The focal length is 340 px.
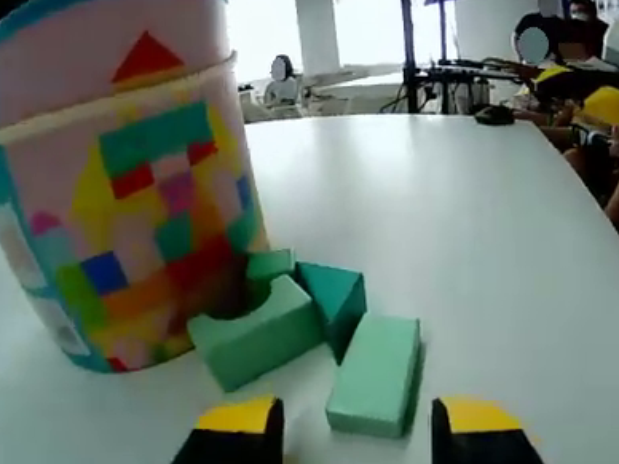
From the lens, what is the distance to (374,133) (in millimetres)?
587

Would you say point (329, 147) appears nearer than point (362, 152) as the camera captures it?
No

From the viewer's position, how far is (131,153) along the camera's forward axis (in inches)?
5.16

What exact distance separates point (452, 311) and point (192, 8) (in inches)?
8.42

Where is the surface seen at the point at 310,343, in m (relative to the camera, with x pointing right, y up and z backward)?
(0.000, -0.056, -0.164)

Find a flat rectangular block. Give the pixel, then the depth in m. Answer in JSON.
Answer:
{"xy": [377, 373], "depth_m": 0.129}

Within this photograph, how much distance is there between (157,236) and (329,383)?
0.353ft

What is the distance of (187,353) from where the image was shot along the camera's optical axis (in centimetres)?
17.6

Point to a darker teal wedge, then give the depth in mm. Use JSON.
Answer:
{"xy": [335, 295], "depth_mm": 156}

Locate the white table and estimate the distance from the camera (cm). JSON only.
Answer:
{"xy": [503, 251], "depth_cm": 21.4}

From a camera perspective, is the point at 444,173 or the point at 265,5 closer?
the point at 444,173

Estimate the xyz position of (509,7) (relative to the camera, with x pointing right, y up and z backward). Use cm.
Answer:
(235.3, 289.8, -292.7)

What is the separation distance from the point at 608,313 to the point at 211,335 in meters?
0.223

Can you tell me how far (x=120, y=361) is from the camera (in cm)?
16.1

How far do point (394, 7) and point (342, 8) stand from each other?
29.81 inches

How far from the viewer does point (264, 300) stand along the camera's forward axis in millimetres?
180

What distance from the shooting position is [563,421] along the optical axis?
0.095m

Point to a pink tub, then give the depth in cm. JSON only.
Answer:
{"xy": [112, 163], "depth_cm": 12.6}

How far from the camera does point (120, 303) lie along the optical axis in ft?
0.486

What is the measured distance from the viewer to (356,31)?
4.166m

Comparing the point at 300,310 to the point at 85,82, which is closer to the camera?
the point at 85,82
